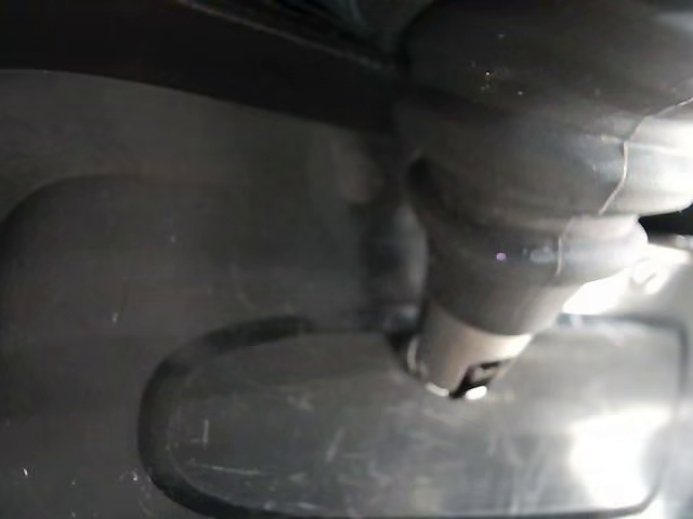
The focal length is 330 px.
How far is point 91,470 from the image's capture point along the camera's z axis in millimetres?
93

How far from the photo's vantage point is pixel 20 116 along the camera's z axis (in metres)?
0.085

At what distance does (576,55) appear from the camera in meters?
0.056

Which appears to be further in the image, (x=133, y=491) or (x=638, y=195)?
(x=133, y=491)

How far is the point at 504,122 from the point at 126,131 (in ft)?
0.325

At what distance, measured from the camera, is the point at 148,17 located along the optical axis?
0.083 metres

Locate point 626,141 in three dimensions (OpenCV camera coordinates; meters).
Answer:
(0.053, -0.025, 0.064)

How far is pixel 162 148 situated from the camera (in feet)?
0.314

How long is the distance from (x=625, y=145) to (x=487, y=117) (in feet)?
0.089

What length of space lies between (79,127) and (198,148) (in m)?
0.030

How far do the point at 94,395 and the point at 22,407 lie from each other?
0.017 m

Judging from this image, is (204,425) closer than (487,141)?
No

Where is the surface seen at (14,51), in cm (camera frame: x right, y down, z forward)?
(-9.3, -5.9, 8.6)

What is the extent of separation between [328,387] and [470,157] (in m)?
0.074

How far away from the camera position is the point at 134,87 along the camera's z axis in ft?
0.301

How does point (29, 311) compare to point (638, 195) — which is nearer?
point (638, 195)

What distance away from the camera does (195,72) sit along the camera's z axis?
0.303ft

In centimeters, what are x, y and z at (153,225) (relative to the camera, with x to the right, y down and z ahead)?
(-6.0, -1.3, 9.7)

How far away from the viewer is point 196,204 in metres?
0.099

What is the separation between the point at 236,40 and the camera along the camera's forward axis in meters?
0.088
